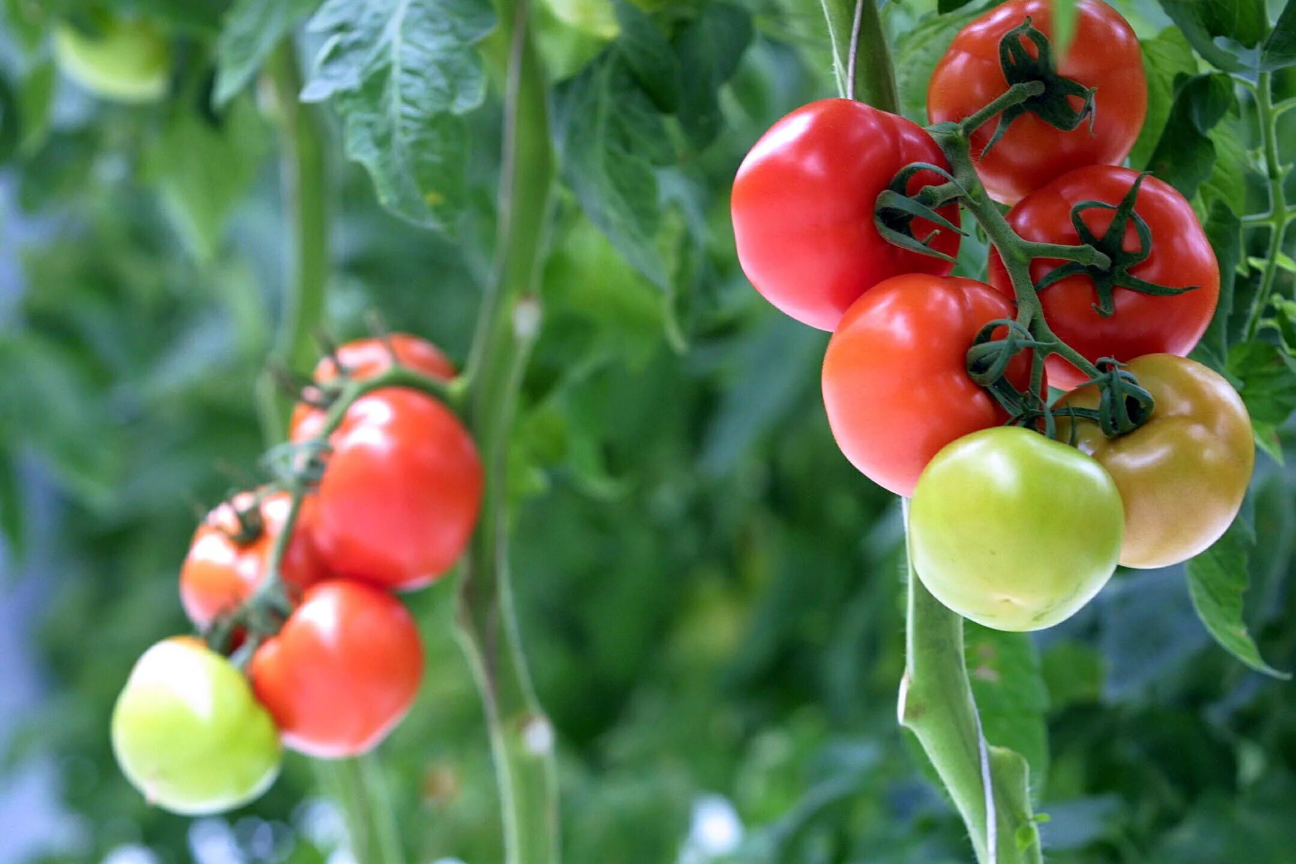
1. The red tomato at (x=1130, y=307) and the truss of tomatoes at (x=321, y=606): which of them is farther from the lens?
truss of tomatoes
